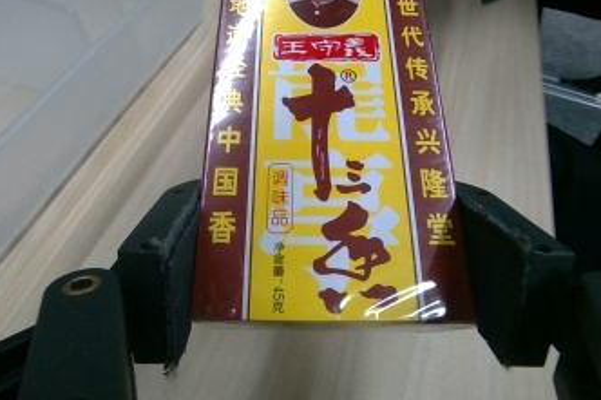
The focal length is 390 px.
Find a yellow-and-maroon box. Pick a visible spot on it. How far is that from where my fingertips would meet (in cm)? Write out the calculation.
Where the fingertips would meet: at (323, 209), depth ≈ 11.4 cm
Yellow-and-maroon box: at (330, 236), depth ≈ 8.6 cm
Forward = object depth - fingertip depth = 8.6 - 11.4 = -2.8 cm
Right of the fingertips ≈ -0.1 cm
Down from the fingertips ≈ 0.4 cm
Distance = sqrt(forward^2 + right^2 + down^2) = sqrt((-2.8)^2 + (-0.1)^2 + 0.4^2) = 2.8 cm
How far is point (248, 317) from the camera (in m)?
0.080
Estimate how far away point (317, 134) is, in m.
0.095
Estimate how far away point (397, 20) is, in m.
0.112
